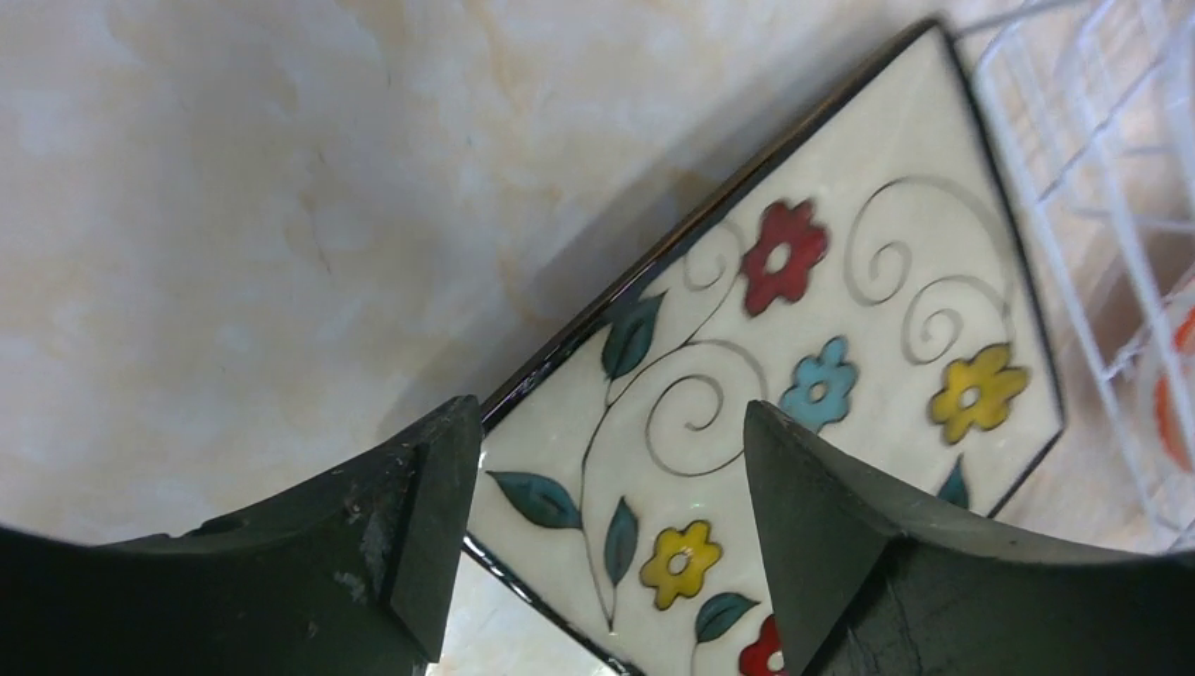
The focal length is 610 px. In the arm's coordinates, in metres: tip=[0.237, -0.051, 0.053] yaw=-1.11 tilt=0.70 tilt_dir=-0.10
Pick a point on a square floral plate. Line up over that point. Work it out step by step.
Square floral plate: at (832, 296)
Where the gripper would land: (561, 375)
Error right in the picture ~ 0.097 m
Error up in the picture ~ 0.015 m
Picture right, in the arm's axes = (cos(yaw), sin(yaw)) = (cos(-1.11), sin(-1.11)) = (0.445, -0.896)
Picture up, in the arm's axes = (-sin(yaw), cos(yaw)) = (0.896, 0.445)
Move = error right * picture right + error up * picture up = 0.097 * (0.445, -0.896) + 0.015 * (0.896, 0.445) = (0.057, -0.080) m
New position = tip + move = (0.237, -0.051) + (0.057, -0.080) = (0.294, -0.131) m
Distance to move = sqrt(0.057**2 + (-0.080)**2) = 0.098 m
Lined up before moving (within 0.02 m)? 0.098 >= 0.02, so no
